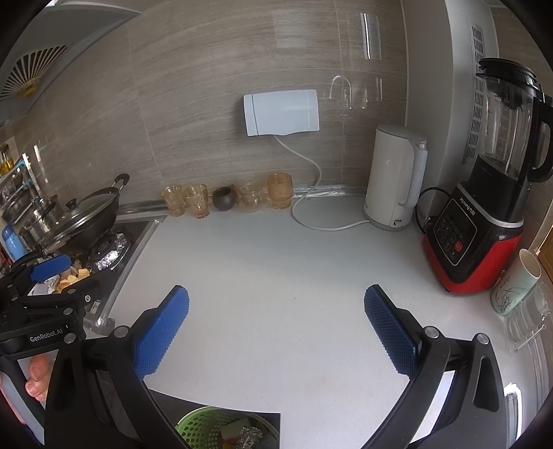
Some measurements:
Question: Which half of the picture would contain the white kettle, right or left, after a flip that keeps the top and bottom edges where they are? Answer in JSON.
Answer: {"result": "left"}

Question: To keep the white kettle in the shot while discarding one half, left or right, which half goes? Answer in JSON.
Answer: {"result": "left"}

